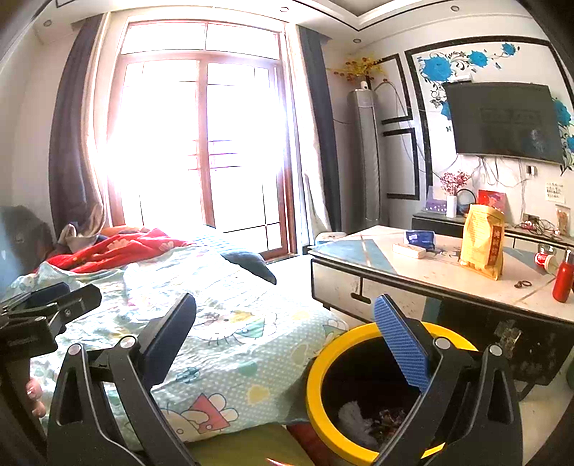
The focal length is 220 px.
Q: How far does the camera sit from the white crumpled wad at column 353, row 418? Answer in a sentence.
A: The depth is 0.282 m.
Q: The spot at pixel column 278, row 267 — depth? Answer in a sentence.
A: The depth is 2.088 m.
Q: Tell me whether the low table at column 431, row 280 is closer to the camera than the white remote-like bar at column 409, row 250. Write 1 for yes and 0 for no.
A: 1
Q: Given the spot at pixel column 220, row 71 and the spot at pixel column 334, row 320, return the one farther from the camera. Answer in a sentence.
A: I think the spot at pixel column 220, row 71.
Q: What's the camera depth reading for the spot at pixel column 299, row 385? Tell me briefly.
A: Roughly 0.244 m.
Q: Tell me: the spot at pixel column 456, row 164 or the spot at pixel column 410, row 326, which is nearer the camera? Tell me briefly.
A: The spot at pixel column 410, row 326, I think.
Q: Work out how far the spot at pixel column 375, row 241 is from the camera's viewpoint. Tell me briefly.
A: Somewhere near 1.118 m.
